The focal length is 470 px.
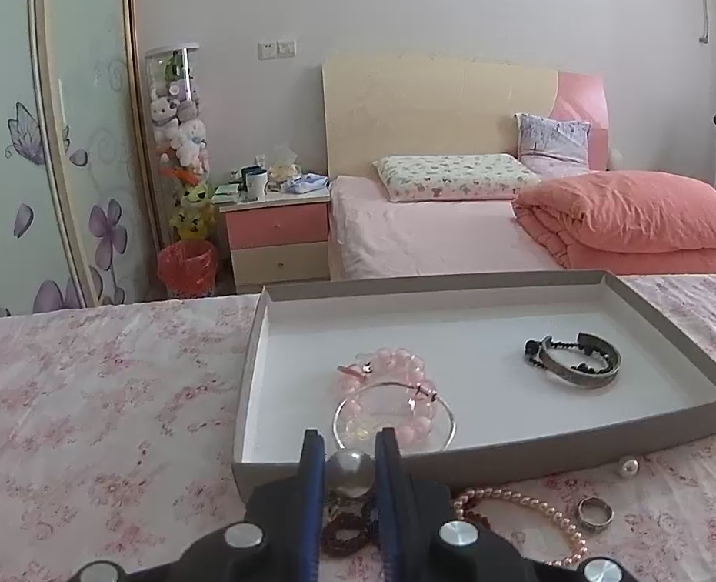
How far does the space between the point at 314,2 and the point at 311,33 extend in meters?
0.16

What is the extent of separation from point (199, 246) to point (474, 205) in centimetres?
118.4

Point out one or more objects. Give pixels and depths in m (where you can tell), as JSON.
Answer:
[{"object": "small pearl", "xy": [629, 466], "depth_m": 0.229}, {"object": "nightstand", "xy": [279, 243], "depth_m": 1.998}, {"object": "pink bead bracelet", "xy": [391, 401]}, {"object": "black bracelet", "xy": [575, 360]}, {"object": "pink pearl strand", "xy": [537, 513]}, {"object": "dark bead string", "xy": [348, 532]}]

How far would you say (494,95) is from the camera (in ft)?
6.92

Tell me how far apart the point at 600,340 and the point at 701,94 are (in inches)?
120.46

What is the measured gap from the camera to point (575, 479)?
9.15 inches

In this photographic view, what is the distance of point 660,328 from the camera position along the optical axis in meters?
0.34

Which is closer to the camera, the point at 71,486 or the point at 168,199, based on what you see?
the point at 71,486

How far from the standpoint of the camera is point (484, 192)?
182.5 centimetres

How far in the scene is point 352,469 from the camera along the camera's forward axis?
119 mm

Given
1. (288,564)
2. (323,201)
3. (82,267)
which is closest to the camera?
(288,564)

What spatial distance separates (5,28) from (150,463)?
1386 millimetres

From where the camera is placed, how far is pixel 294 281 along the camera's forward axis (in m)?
2.08

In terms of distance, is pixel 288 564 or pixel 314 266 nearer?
pixel 288 564

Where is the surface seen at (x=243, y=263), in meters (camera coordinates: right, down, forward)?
(-0.498, -0.123, 2.021)

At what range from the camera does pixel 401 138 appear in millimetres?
2146

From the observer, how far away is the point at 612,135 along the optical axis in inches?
91.38

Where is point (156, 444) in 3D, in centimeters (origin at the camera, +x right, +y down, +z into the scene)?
(-12.8, 9.6, 26.9)
